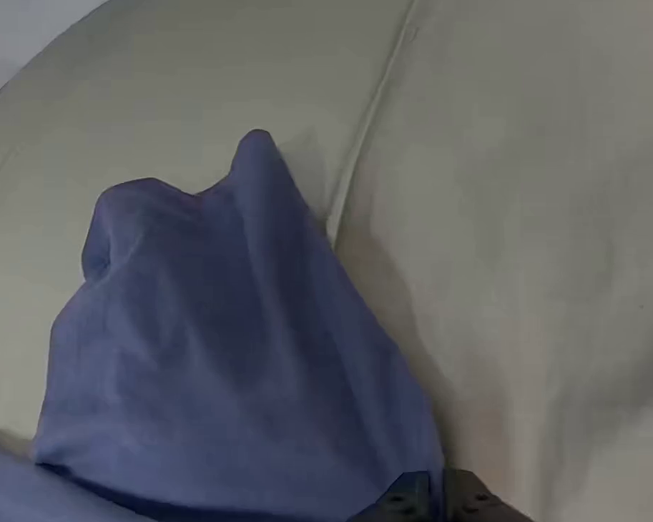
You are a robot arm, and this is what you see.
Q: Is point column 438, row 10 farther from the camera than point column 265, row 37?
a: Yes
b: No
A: b
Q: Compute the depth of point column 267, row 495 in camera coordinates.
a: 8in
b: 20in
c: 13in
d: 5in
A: d
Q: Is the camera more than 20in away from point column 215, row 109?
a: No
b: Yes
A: a
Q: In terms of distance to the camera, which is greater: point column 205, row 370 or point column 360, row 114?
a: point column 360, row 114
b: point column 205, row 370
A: a
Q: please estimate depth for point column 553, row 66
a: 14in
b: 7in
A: b
